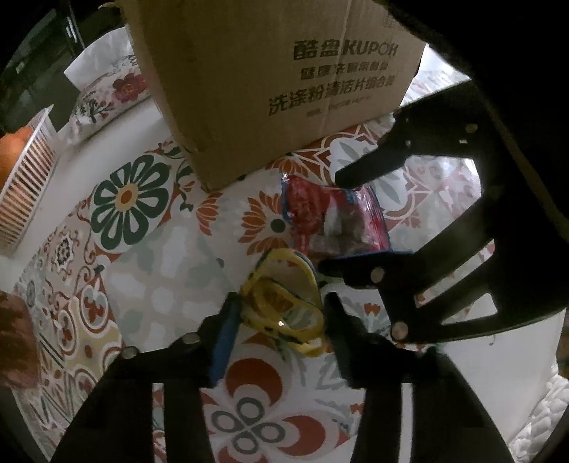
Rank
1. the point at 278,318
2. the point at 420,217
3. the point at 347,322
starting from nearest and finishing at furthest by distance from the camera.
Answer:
1. the point at 347,322
2. the point at 278,318
3. the point at 420,217

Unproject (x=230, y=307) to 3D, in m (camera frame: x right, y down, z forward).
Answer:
(-0.025, 0.032, 0.103)

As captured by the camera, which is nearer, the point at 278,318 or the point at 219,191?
the point at 278,318

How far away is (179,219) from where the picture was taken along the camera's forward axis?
146 mm

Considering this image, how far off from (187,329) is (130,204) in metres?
0.114

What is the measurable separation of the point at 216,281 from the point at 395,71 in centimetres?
22.5

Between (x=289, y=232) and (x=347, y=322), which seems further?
(x=289, y=232)

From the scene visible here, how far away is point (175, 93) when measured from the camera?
0.231 ft

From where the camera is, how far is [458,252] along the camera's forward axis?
0.060 m

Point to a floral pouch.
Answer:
(107, 96)

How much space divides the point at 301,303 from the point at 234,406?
79 millimetres

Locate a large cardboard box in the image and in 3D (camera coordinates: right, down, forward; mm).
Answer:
[267, 71], at (-7, -86, 86)

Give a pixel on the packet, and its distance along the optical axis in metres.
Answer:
(309, 207), 0.120 metres

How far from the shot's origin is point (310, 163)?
166mm

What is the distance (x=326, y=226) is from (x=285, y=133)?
0.240ft

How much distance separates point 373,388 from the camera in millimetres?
53

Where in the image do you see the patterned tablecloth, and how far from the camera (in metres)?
[128,210], 0.148 metres

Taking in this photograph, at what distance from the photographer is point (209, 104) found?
8.6 cm

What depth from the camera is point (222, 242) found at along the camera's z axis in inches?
5.57

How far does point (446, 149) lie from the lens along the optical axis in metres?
0.081

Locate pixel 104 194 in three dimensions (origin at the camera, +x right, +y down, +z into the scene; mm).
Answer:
(-168, -45, 154)
